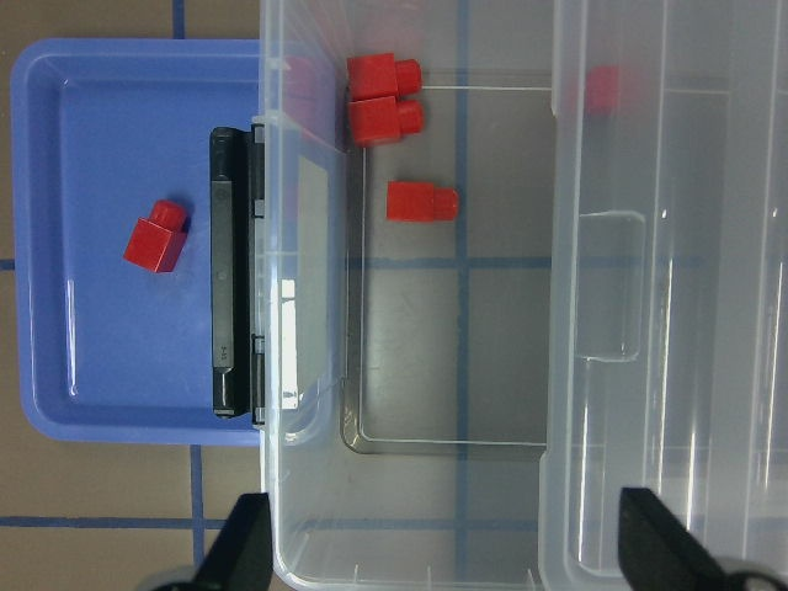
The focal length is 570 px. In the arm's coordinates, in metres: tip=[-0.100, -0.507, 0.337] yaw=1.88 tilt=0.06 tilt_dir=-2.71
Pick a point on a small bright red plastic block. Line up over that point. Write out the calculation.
Small bright red plastic block: pixel (376, 76)
Going straight down, the gripper lands at: (418, 344)
Offset right in the image: about -0.029 m
Offset up in the image: about 0.215 m
Image right, in the arm's axes = (cos(yaw), sin(yaw)) = (cos(1.88), sin(1.88)) = (-0.304, 0.953)
Image up, in the arm's axes = (-sin(yaw), cos(yaw)) = (-0.953, -0.304)
Move = offset right * image right + offset up * image up = -0.029 * (-0.304, 0.953) + 0.215 * (-0.953, -0.304) = (-0.196, -0.093) m
Goal = tip + move = (-0.100, -0.507) + (-0.196, -0.093) = (-0.296, -0.600) m
Distance to move = sqrt((-0.196)^2 + (-0.093)^2) = 0.217 m
Lined up to begin with (within 0.02 m)? 0.217 >= 0.02, so no
